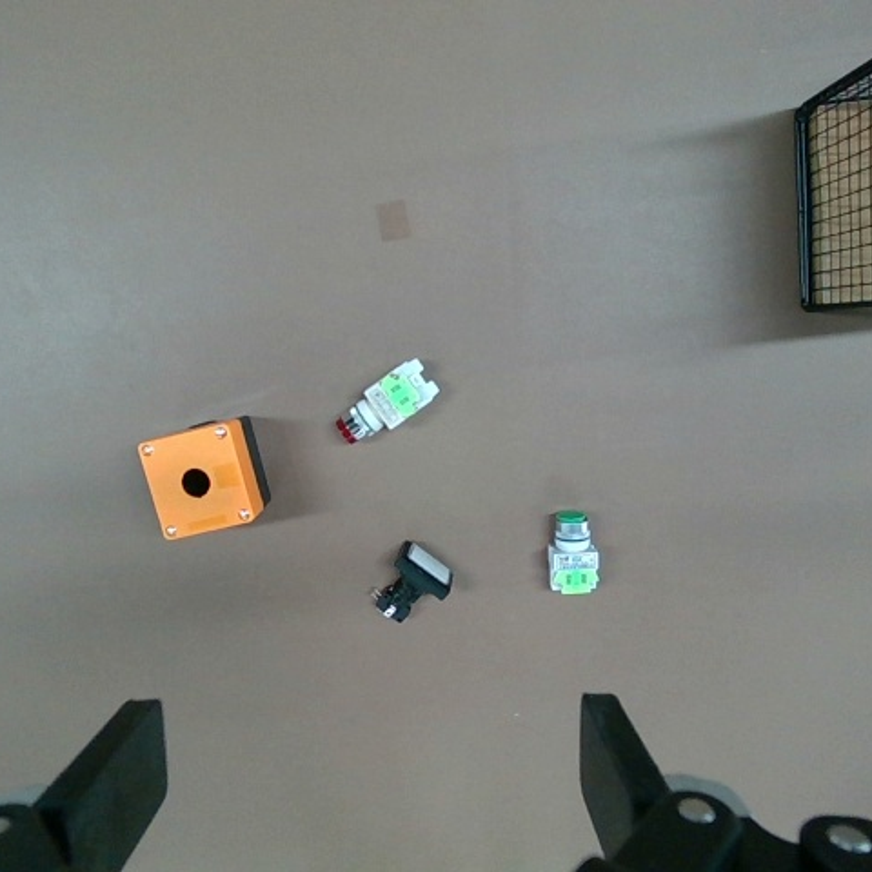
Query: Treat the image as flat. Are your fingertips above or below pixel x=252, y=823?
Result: Above.
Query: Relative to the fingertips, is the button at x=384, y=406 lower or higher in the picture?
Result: Higher.
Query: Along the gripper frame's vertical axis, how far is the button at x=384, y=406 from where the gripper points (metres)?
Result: Up: 0.058 metres.
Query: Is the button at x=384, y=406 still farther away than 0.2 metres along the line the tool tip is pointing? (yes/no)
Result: Yes.
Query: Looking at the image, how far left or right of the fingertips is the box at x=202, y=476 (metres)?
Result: Left: 0.155 metres.
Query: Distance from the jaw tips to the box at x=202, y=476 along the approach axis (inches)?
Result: Around 14.4 inches.
